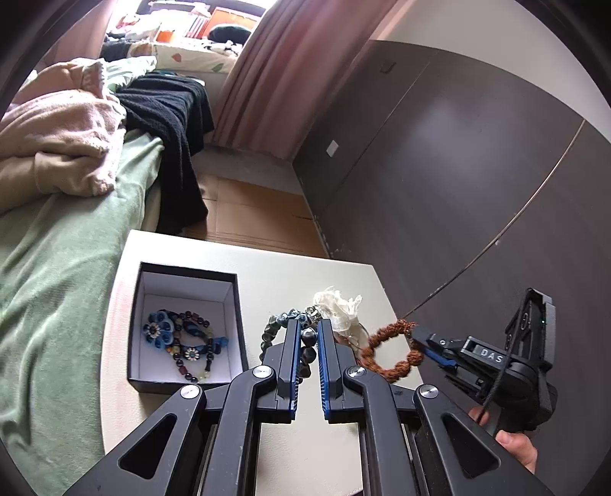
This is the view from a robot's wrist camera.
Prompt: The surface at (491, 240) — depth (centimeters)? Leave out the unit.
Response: 51.4

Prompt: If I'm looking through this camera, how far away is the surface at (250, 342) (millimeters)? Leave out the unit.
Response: 252

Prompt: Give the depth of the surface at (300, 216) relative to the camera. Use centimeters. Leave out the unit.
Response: 127.9

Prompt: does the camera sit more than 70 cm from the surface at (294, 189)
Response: Yes.

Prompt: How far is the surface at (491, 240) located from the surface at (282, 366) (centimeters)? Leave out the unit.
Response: 69.1

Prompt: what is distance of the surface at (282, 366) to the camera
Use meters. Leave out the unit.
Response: 0.083

